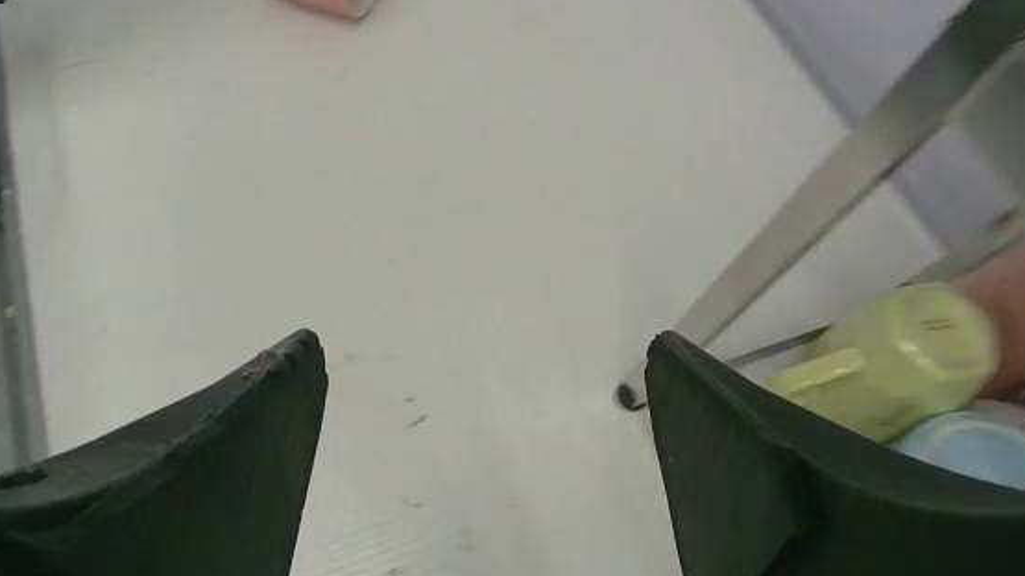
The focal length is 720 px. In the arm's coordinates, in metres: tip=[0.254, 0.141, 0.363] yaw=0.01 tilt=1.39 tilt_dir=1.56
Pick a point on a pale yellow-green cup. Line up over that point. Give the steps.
Pale yellow-green cup: at (911, 355)
Going straight down, the gripper lands at: (442, 562)
Error right in the image ≈ 0.248 m
Error up in the image ≈ 0.089 m
Image right, in the arm's axes = (cos(yaw), sin(yaw)) = (cos(0.01), sin(0.01)) = (1.000, 0.010)
Image up, in the arm's axes = (-sin(yaw), cos(yaw)) = (-0.010, 1.000)
Move = error right · image right + error up · image up = 0.248 · (1.000, 0.010) + 0.089 · (-0.010, 1.000) = (0.247, 0.091) m
Goal = tip + move = (0.254, 0.141) + (0.247, 0.091) = (0.501, 0.232) m
Length of the move = √(0.247² + 0.091²) = 0.263 m
Already lined up (within 0.02 m)? 0.263 ≥ 0.02, so no
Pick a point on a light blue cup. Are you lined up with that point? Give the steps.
Light blue cup: at (974, 444)
Going straight down, the gripper lands at: (442, 562)
Error right in the image ≈ 0.284 m
Error up in the image ≈ 0.046 m
Image right, in the arm's axes = (cos(yaw), sin(yaw)) = (cos(0.01), sin(0.01)) = (1.000, 0.010)
Image up, in the arm's axes = (-sin(yaw), cos(yaw)) = (-0.010, 1.000)
Move = error right · image right + error up · image up = 0.284 · (1.000, 0.010) + 0.046 · (-0.010, 1.000) = (0.284, 0.049) m
Goal = tip + move = (0.254, 0.141) + (0.284, 0.049) = (0.538, 0.190) m
Length of the move = √(0.284² + 0.049²) = 0.288 m
Lined up (within 0.02 m)? 0.288 ≥ 0.02, so no
